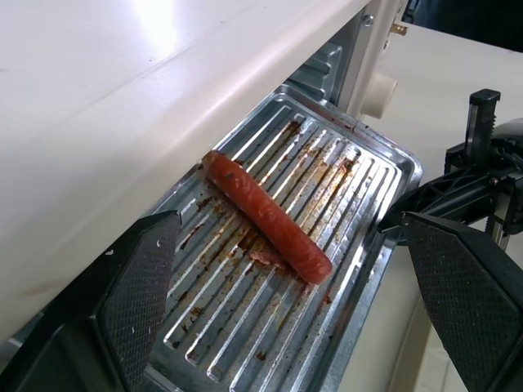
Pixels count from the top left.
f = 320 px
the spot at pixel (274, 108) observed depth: 0.273 m
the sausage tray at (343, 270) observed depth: 0.203 m
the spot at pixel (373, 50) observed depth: 0.239 m
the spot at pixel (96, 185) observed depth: 0.065 m
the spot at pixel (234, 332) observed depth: 0.173 m
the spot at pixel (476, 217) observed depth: 0.193 m
